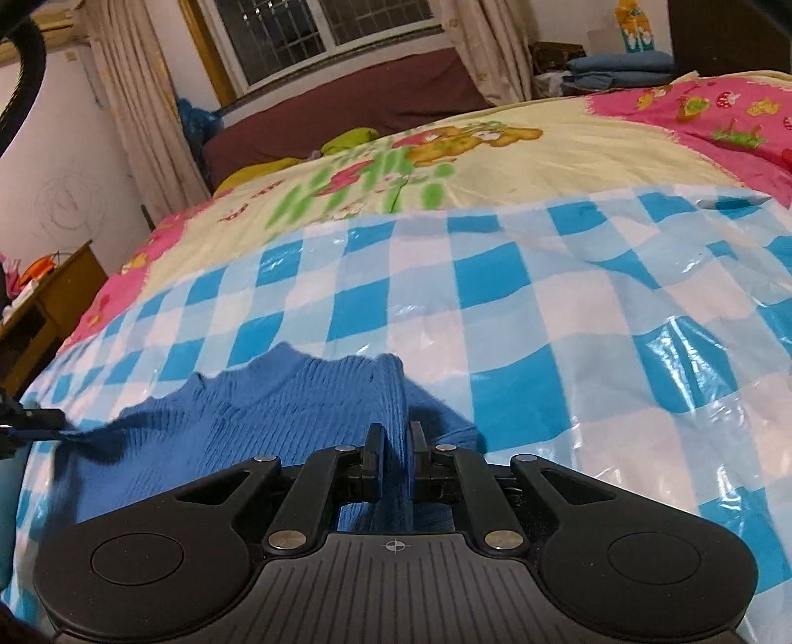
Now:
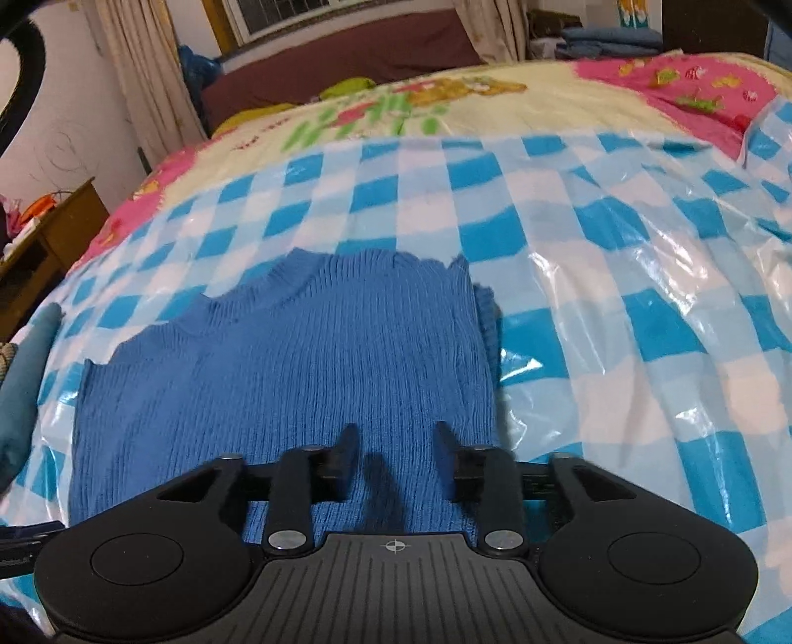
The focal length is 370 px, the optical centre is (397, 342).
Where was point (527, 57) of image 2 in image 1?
[534, 95]
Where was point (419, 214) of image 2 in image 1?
[415, 350]
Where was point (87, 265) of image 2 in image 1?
[71, 351]
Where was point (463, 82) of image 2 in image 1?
[469, 130]
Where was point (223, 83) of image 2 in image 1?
[224, 138]
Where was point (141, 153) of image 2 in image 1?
[145, 211]
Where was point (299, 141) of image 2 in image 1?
[285, 215]
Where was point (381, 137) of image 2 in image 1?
[372, 216]
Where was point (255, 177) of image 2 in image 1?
[227, 270]
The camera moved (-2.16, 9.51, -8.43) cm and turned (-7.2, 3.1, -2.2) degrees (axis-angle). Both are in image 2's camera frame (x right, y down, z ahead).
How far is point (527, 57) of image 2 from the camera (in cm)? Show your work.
Same point in image 1: (534, 95)
Lens distortion: too large to triangulate
Depth ≈ 135.5 cm
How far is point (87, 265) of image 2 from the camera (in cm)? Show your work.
Same point in image 1: (71, 351)
Lens distortion: too large to triangulate
Depth ≈ 58.7 cm
